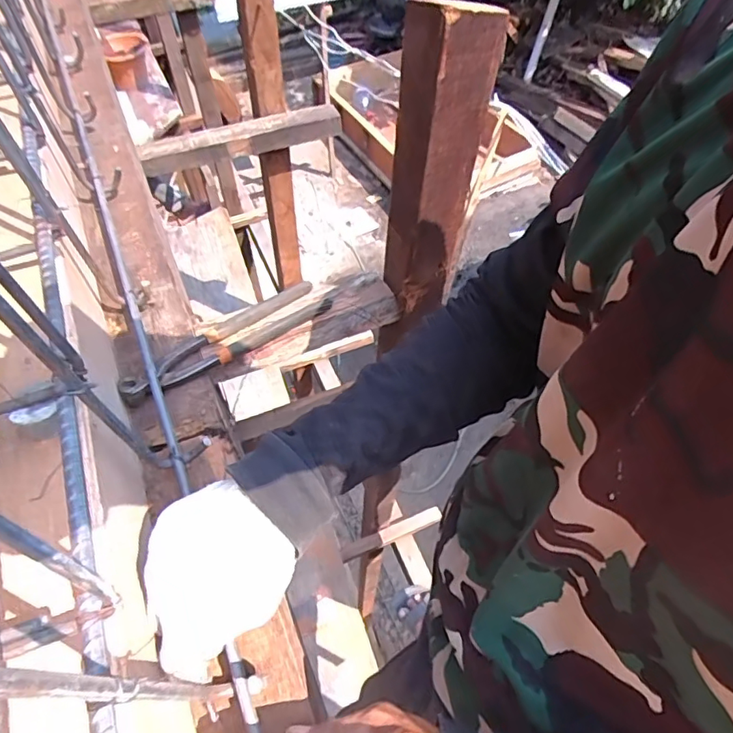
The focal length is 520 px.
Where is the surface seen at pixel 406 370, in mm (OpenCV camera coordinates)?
(29, 3, 372)

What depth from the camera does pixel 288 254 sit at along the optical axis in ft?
4.18

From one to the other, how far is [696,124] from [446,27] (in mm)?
186

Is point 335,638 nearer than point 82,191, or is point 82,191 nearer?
point 82,191

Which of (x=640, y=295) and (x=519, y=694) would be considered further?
(x=519, y=694)

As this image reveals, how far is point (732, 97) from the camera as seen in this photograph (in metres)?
0.20

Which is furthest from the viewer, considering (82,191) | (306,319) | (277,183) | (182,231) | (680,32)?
(182,231)

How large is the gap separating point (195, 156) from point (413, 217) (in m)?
0.61

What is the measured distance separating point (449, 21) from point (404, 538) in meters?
1.17

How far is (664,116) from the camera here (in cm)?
23.7

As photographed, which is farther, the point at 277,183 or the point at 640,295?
the point at 277,183

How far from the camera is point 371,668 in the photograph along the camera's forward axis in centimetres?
109.3

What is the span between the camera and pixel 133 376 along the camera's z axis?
1.649ft

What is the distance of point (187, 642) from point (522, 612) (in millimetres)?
211

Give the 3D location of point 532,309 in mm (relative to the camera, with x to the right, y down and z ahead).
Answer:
(110, -38, 345)

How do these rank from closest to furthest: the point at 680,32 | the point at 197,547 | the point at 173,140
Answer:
1. the point at 680,32
2. the point at 197,547
3. the point at 173,140

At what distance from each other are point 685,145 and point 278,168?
945 millimetres

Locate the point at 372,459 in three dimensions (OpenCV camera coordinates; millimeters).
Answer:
(4, 64, 355)

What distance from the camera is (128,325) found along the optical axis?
546mm

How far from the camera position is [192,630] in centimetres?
33.2

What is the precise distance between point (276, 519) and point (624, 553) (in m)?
0.19

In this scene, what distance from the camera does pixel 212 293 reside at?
5.407 ft

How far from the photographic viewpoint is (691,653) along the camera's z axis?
0.644ft
